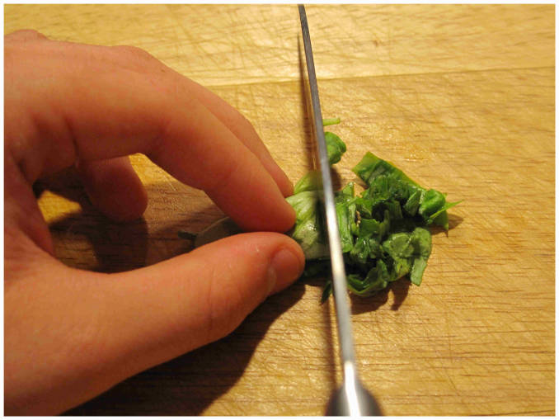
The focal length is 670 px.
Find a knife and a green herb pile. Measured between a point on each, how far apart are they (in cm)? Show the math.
Knife: pixel (351, 381), depth ≈ 23.9 cm
Green herb pile: pixel (369, 223), depth ≈ 29.5 cm
Gap across the image ≈ 5.7 cm
Depth gap = 29.5 - 23.9 = 5.6 cm
Total distance = √(gap across the image² + depth gap²) = √(5.7² + 5.6²) = 8.0 cm
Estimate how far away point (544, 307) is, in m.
0.30
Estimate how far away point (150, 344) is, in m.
0.25
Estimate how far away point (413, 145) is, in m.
0.34
